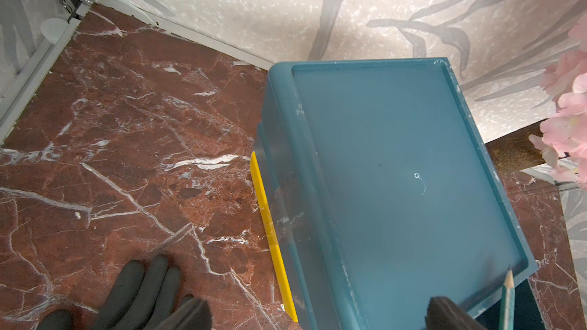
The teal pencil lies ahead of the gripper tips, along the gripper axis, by 5.5 centimetres.
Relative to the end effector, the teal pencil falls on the right.
